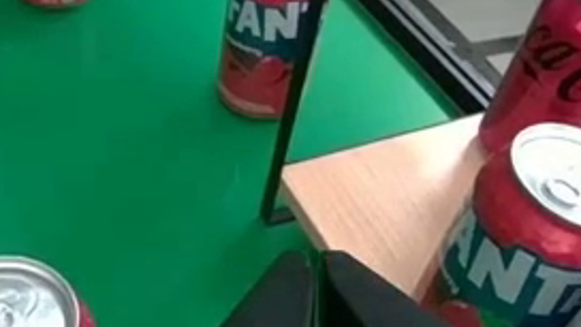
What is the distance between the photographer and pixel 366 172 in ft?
1.376

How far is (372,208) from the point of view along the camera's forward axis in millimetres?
399

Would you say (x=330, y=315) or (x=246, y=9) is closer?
(x=330, y=315)

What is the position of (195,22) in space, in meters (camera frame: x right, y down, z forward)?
(-0.079, -0.116, 0.571)

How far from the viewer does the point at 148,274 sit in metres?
0.394

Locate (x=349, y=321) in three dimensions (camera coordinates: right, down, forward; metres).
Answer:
(0.007, 0.019, 0.084)

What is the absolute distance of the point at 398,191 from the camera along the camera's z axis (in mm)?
413

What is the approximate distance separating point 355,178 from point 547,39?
13.0cm

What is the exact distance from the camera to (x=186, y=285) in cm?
39.4

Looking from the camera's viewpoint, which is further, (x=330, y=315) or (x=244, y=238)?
(x=244, y=238)

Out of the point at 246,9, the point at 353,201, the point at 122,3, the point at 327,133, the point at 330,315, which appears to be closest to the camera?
the point at 330,315

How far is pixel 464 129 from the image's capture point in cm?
46.3

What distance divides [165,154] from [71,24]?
157 millimetres

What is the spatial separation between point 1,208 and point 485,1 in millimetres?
2199

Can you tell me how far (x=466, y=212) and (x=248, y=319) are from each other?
0.707ft

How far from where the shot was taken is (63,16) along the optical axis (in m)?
0.545

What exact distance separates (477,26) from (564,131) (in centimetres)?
206.2

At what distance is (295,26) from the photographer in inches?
17.29

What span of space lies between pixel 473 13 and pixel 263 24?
1988 millimetres

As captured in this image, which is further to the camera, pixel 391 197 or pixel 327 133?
pixel 327 133

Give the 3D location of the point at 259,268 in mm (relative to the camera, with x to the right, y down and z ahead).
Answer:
(-19, 62, 412)

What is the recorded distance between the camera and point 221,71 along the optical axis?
1.632 feet

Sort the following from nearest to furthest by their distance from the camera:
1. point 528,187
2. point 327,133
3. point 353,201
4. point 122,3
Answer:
1. point 528,187
2. point 353,201
3. point 327,133
4. point 122,3
